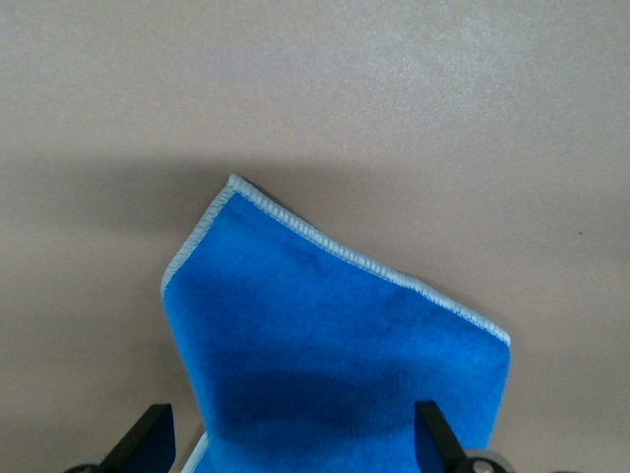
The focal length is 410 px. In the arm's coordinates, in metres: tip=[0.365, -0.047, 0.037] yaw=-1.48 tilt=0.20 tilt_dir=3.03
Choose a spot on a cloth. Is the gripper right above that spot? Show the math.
Cloth: at (336, 368)
Going straight down, the gripper lands at: (301, 368)
Error right in the image: about 0.017 m
Error up in the image: about -0.002 m
Image right, in the arm's axes = (cos(yaw), sin(yaw)) = (cos(-1.48), sin(-1.48)) = (0.091, -0.996)
Image up, in the arm's axes = (-sin(yaw), cos(yaw)) = (0.996, 0.091)
Move = error right * image right + error up * image up = 0.017 * (0.091, -0.996) + (-0.002) * (0.996, 0.091) = (0.000, -0.017) m
New position = tip + move = (0.365, -0.047) + (0.000, -0.017) = (0.365, -0.064) m
Distance to move = sqrt(0.000^2 + (-0.017)^2) = 0.017 m
Lined up (within 0.02 m)? 0.017 < 0.02, so yes
